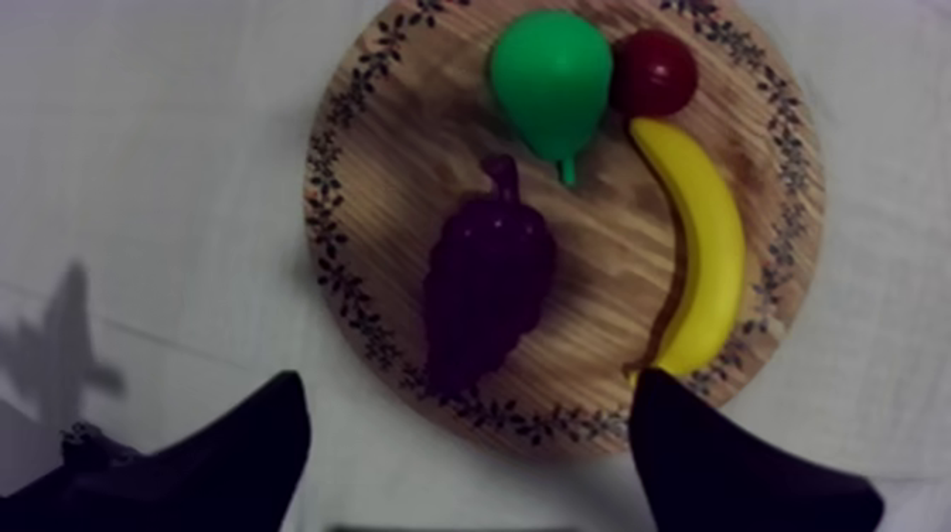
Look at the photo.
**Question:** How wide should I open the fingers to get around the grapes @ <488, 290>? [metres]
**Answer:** 0.062 m

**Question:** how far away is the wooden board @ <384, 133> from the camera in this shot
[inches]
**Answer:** 12.1 in

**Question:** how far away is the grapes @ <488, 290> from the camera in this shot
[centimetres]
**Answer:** 27.0 cm

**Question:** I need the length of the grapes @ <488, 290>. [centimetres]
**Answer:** 11.8 cm

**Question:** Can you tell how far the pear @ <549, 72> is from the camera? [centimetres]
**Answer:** 24.8 cm

